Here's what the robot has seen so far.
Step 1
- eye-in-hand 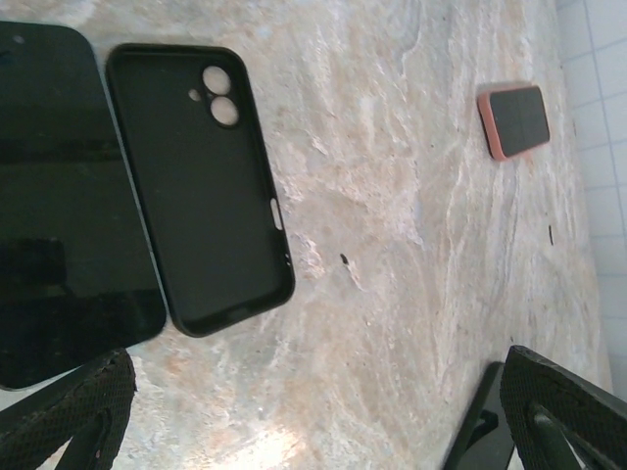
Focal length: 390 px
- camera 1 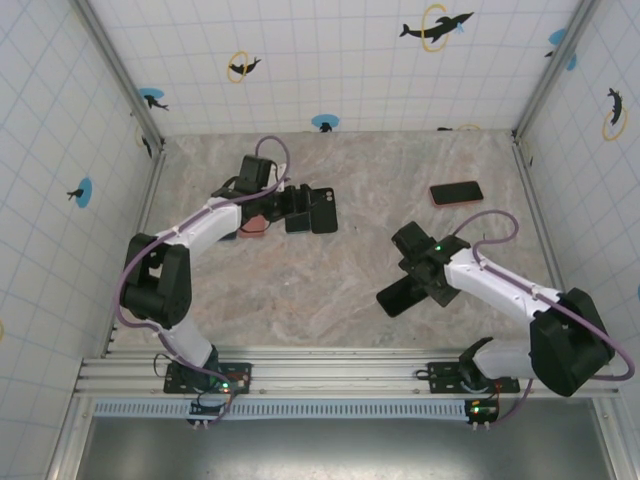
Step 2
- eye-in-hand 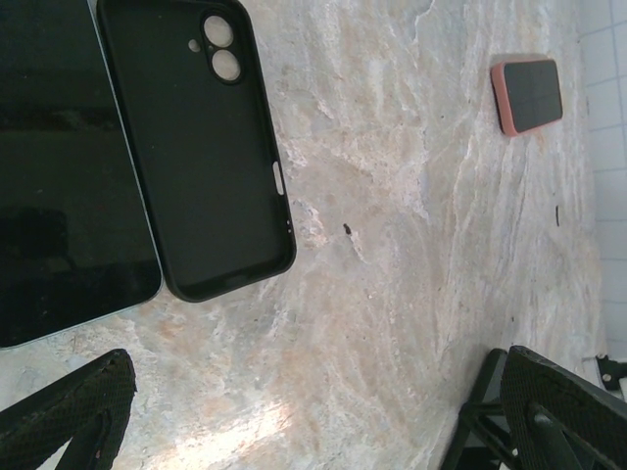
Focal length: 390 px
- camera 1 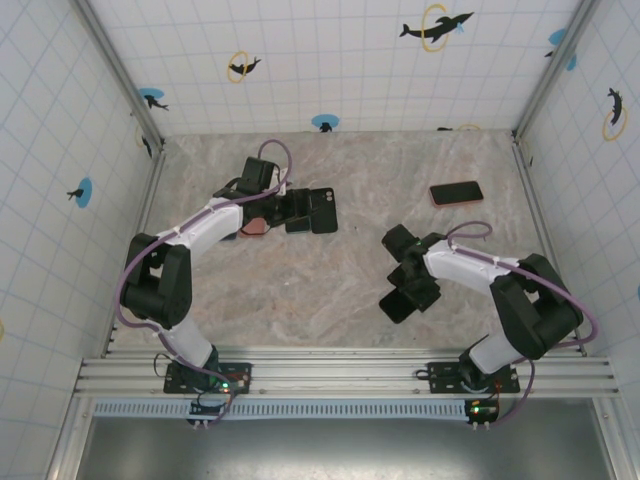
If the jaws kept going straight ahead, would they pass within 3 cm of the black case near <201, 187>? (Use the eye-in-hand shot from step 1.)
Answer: No
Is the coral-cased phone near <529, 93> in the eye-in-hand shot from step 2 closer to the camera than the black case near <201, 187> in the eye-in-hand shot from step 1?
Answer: No
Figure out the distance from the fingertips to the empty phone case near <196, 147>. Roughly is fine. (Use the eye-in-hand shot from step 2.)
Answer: 14 cm
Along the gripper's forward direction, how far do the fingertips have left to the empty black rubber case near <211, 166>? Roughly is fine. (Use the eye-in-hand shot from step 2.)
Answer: 12 cm
